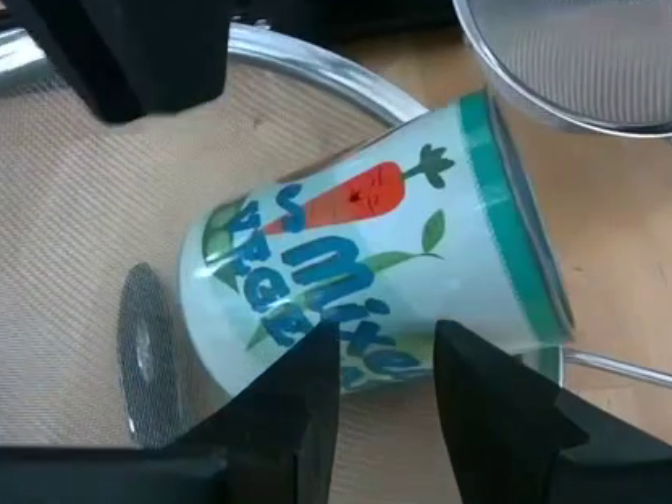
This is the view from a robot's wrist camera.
Could you work out the full three-part move from my fingertips to the sieve near [616, 34]? Answer in cm. Use a full sentence.
Measured from the fingertips in the gripper frame, the sieve near [616, 34] lies 9.8 centimeters to the right, 6.5 centimeters up and 12.1 centimeters forward.
